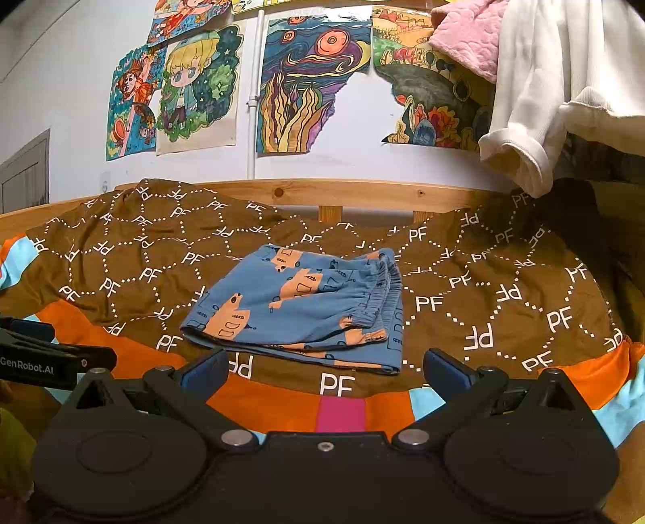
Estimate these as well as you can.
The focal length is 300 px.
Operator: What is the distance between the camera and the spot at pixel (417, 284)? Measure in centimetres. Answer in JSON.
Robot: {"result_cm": 36.5}
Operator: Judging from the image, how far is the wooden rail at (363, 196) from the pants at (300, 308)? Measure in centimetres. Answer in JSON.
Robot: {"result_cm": 33.8}
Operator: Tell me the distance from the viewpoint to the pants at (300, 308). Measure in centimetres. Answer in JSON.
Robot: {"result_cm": 31.3}
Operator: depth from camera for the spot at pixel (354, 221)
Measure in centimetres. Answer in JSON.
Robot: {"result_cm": 59.2}
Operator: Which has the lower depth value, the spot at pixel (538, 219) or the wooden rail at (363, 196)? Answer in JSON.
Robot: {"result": "spot at pixel (538, 219)"}
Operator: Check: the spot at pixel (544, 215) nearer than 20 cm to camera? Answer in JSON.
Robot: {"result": false}
